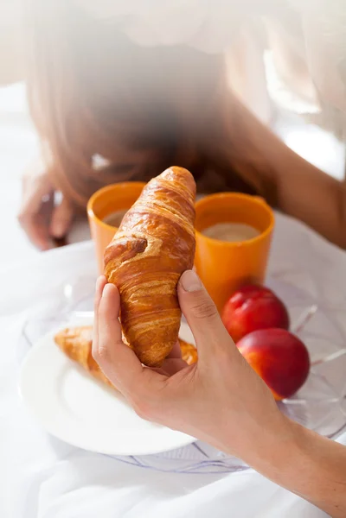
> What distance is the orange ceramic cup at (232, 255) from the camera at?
about 74.4 cm
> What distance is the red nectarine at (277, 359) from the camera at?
about 69.2 cm
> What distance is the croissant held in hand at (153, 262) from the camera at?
about 56.9 cm
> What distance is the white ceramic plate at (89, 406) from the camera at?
about 67.9 cm
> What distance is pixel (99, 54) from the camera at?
about 94.4 cm
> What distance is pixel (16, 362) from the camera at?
about 72.8 cm
